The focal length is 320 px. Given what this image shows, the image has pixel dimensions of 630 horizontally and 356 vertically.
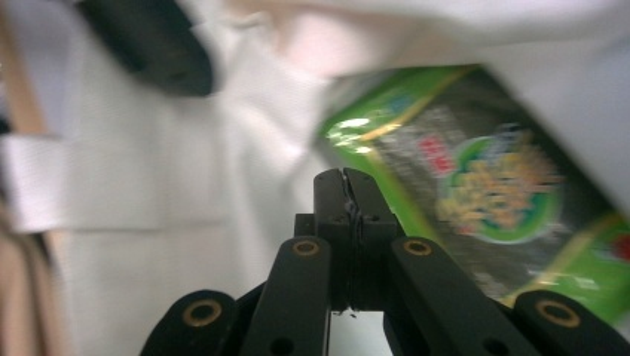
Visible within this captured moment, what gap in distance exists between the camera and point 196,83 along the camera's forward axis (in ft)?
0.327

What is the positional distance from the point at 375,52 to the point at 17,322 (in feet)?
0.968

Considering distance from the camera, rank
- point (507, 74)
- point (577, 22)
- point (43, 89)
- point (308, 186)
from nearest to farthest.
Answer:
1. point (577, 22)
2. point (507, 74)
3. point (308, 186)
4. point (43, 89)

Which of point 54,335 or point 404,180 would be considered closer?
point 404,180

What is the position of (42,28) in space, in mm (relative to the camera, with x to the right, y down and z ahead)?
(-180, -98, 212)

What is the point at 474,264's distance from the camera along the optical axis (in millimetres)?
140

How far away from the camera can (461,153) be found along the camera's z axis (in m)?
0.152

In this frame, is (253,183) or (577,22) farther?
(253,183)

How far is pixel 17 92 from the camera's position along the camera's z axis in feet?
0.676

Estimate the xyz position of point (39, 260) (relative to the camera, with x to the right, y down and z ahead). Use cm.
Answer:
(-21.1, 6.4, 24.6)

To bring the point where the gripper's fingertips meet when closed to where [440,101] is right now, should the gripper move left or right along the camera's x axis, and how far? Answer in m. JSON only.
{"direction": "right", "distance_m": 0.052}

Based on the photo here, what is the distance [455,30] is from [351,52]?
4.1 cm

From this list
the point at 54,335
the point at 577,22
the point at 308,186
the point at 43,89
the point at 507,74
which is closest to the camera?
the point at 577,22

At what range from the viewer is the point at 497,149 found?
15.2 cm

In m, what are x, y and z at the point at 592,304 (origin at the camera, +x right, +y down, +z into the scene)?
(0.114, 0.052, 0.131)

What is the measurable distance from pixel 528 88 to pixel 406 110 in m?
0.050

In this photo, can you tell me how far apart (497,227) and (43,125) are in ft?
0.857

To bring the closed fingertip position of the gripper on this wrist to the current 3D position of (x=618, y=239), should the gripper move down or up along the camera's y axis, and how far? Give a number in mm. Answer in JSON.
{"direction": "down", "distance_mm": 20}

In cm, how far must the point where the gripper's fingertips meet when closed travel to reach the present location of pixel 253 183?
4.7

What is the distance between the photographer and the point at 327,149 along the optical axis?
166mm

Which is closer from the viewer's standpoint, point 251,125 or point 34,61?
point 251,125

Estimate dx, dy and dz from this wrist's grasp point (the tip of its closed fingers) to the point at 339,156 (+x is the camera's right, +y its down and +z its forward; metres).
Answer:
(0.003, -0.017, 0.043)

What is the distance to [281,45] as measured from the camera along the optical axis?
142mm

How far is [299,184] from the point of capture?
0.526 feet

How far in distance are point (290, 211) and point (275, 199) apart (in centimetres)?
1.0

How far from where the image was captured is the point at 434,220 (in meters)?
0.145

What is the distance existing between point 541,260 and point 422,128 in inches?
3.02
